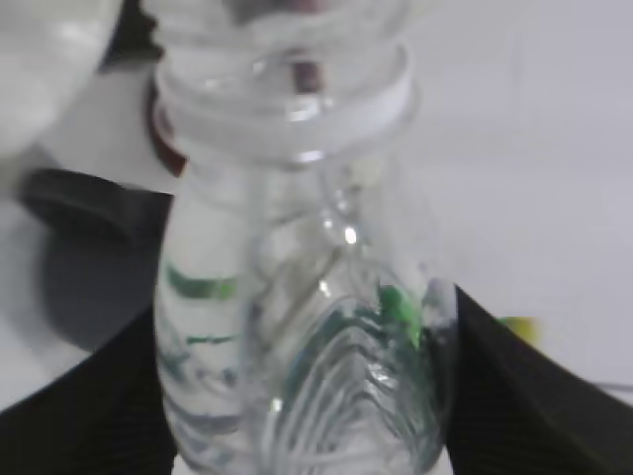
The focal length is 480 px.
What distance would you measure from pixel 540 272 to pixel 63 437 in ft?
1.363

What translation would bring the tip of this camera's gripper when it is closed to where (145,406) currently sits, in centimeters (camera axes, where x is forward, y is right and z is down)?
(-3.7, -2.9, 0.7)

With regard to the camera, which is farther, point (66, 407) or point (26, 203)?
point (26, 203)

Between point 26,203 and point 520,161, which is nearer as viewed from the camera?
point 26,203

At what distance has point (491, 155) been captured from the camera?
43.7cm

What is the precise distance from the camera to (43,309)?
228 mm

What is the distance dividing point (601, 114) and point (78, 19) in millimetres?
411

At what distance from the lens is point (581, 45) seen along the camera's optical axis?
43.5 cm

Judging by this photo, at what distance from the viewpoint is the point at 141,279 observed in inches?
8.71

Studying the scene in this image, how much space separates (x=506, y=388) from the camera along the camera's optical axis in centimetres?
7.6

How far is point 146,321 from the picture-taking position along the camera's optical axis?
0.317ft

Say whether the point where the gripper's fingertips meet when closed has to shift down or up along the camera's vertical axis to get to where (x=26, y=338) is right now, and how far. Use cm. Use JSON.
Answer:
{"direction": "down", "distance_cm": 2.8}

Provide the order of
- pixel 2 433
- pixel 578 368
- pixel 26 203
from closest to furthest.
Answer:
pixel 2 433 → pixel 26 203 → pixel 578 368

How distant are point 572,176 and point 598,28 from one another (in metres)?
0.136

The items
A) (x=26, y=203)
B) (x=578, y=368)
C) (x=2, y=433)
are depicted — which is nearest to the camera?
(x=2, y=433)

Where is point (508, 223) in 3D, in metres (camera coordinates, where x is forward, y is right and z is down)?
(0.426, 0.166, 0.003)

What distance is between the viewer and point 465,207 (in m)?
0.431

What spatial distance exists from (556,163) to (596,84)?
79mm

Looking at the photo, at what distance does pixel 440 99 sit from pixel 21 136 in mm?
343

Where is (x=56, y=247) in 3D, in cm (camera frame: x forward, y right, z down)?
(23.4, -12.5, 1.4)

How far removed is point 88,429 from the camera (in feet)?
0.209

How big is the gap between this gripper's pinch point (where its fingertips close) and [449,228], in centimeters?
32.7

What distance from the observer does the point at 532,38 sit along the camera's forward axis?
43.8 centimetres

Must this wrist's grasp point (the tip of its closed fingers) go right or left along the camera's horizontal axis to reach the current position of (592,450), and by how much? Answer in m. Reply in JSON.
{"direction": "right", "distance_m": 0.034}

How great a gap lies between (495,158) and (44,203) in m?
0.359

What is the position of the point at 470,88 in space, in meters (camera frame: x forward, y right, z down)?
(0.445, 0.138, -0.120)
